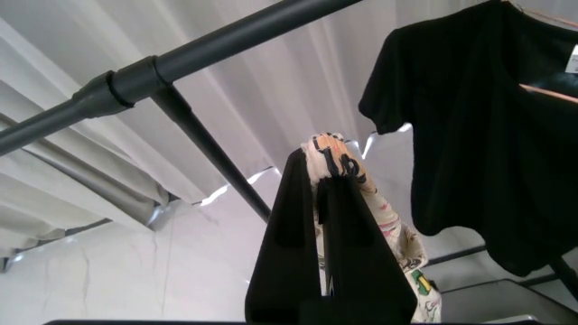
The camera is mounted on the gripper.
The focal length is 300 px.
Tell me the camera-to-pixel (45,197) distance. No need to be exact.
Around 1.5 m.

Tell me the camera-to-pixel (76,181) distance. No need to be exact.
Around 1.3 m.

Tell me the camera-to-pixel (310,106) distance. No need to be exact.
Around 1.3 m.

